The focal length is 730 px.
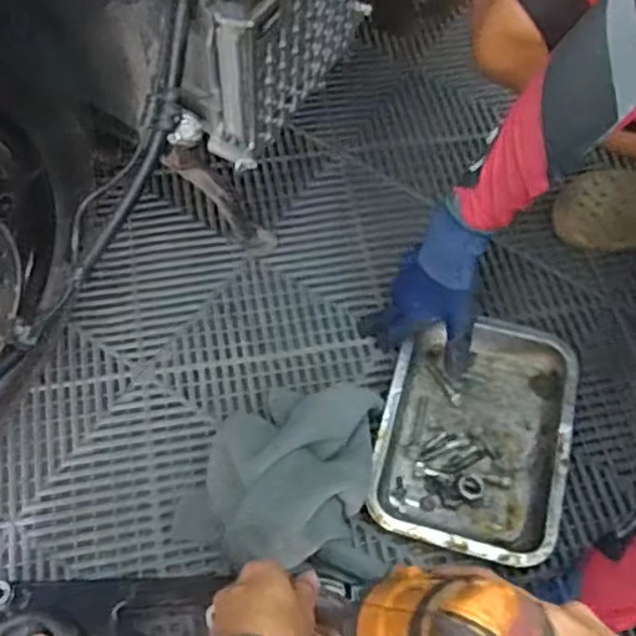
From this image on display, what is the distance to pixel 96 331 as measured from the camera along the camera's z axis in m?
0.817

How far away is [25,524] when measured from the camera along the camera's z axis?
719 mm

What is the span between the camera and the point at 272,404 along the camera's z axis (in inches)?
31.37

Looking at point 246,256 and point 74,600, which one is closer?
point 74,600

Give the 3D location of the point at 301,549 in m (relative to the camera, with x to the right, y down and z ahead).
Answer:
(-0.014, 0.192, 0.609)

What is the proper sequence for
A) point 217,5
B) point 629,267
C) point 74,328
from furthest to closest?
point 629,267
point 74,328
point 217,5

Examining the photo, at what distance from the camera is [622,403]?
0.830m

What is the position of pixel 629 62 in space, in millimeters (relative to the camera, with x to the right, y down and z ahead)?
(236, -193, 560)

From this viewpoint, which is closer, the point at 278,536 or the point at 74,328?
the point at 278,536

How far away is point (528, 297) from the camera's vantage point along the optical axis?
0.883m

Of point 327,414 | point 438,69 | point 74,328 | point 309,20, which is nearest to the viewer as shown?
point 309,20

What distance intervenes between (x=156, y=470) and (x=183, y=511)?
0.053m

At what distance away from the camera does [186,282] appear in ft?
2.816

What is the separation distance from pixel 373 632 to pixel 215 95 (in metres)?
0.407

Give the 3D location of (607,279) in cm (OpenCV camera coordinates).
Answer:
(35.2, -4.6, 89.7)

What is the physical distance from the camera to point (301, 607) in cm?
47.1

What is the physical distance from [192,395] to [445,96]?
21.20 inches

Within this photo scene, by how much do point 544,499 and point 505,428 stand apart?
85 mm

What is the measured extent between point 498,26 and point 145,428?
517 mm

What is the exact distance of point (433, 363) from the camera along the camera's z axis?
822 millimetres

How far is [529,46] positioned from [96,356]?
1.745 feet

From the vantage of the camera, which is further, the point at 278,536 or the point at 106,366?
the point at 106,366

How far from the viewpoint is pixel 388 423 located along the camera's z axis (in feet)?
2.494
